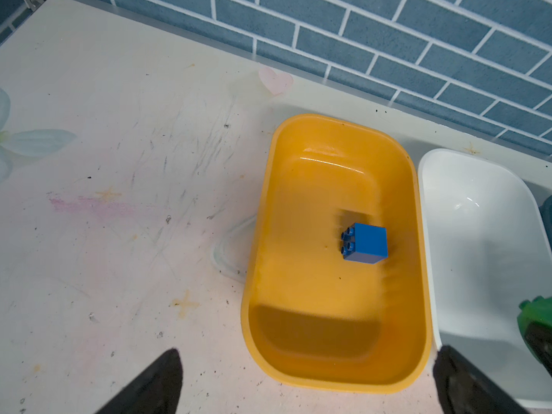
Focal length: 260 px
[request] State which way the white tub located at (x=489, y=257) must move sideways for it to be horizontally centred in the photo.
[reply] left
[request] Estimate from the photo: is the yellow container located at (x=335, y=316) more than 7.9 cm from the gripper's fingertips in a straight line? True or false?
[reply] true
